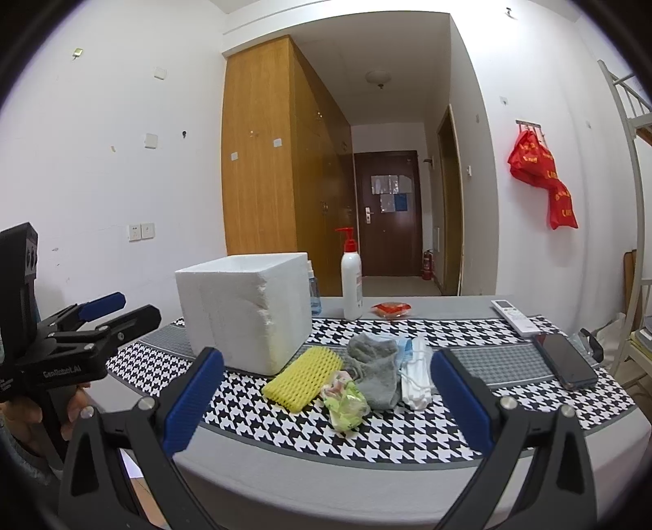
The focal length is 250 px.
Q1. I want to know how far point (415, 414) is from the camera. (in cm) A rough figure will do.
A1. 25 cm.

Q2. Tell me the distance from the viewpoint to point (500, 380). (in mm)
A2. 268 mm.

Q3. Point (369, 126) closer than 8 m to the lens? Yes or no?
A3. Yes.

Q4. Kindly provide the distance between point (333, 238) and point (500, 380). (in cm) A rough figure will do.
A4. 239 cm.

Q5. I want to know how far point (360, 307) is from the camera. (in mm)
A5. 543 mm.

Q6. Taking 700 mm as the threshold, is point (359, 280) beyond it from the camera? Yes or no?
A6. No.

